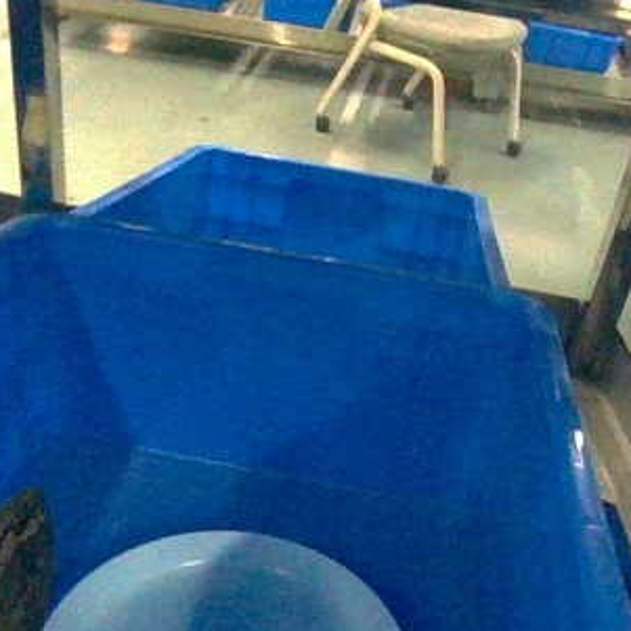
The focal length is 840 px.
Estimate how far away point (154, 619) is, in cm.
46.0
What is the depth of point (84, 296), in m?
0.547
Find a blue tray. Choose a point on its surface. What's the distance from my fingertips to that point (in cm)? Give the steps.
Where the fingertips would meet: at (396, 523), depth ≈ 10.1 cm
Blue tray: at (216, 193), depth ≈ 96.9 cm
Ahead = object depth - fingertip depth = 96.9 - 10.1 = 86.8 cm
Right of the fingertips ≈ -13.0 cm
Down from the fingertips ≈ -18.4 cm
Total distance = sqrt(ahead^2 + right^2 + down^2) = sqrt(86.8^2 + (-13.0)^2 + (-18.4)^2) = 89.7 cm
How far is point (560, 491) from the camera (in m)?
0.358
